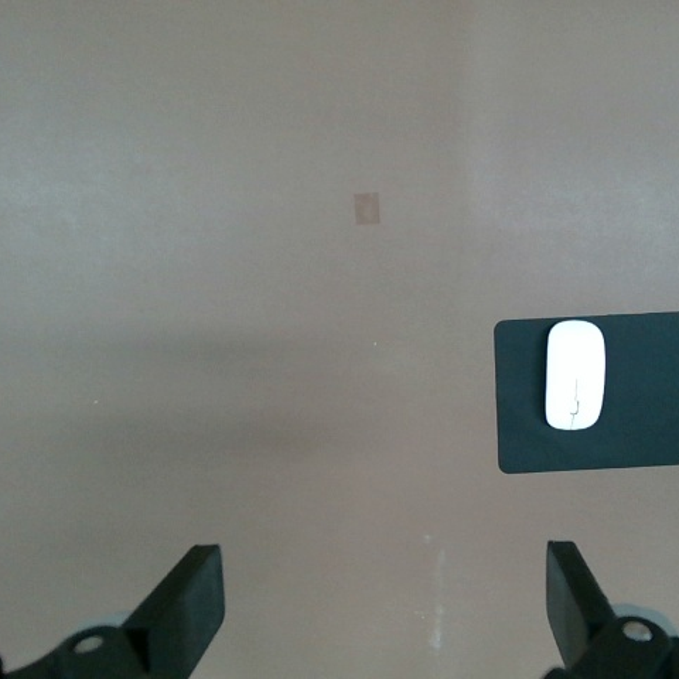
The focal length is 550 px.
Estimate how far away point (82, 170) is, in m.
0.537
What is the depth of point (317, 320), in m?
0.558
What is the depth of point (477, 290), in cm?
55.5
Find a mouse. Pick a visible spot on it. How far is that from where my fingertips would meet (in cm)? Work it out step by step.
Where the fingertips would meet: at (387, 552), depth ≈ 16.4 cm
Mouse: at (576, 345), depth ≈ 55.3 cm
Ahead = object depth - fingertip depth = 55.3 - 16.4 = 38.9 cm
Right of the fingertips ≈ 16.6 cm
Down from the fingertips ≈ -6.2 cm
Straight-line distance = sqrt(ahead^2 + right^2 + down^2) = sqrt(38.9^2 + 16.6^2 + (-6.2)^2) = 42.7 cm
